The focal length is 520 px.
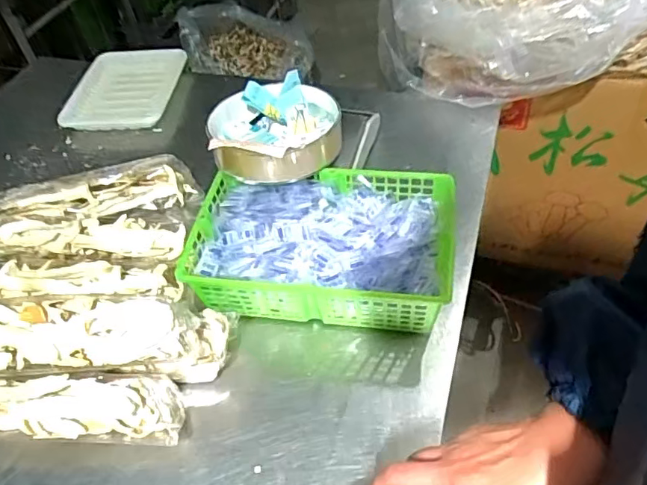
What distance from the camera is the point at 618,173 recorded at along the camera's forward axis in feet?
3.665

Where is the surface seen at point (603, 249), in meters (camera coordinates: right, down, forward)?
(0.676, 0.017, 1.258)

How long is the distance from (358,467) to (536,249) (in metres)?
0.950

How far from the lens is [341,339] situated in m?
0.690

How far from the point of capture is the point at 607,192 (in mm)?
1155

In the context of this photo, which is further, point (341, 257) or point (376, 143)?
point (376, 143)

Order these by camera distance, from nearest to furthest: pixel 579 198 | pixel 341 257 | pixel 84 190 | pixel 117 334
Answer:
pixel 117 334 < pixel 341 257 < pixel 84 190 < pixel 579 198

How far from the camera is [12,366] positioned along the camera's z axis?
581mm

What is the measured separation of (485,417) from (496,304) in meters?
0.324

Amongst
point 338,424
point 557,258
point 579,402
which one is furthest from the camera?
point 557,258

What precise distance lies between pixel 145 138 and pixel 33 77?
1.183 feet

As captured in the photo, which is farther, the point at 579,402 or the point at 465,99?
the point at 465,99

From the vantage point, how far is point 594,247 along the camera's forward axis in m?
1.265

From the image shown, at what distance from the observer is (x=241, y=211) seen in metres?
0.744

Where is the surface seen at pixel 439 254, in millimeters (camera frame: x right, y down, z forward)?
(149, 16, 668)

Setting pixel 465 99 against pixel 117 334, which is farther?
pixel 465 99

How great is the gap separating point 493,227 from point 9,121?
1135 mm

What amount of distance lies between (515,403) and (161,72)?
45.66 inches

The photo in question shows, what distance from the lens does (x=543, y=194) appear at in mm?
1214

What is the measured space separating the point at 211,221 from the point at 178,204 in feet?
0.604

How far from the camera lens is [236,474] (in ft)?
1.926

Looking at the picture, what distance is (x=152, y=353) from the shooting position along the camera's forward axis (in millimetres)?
566

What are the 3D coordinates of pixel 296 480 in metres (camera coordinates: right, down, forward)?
(-0.029, 0.264, 0.574)
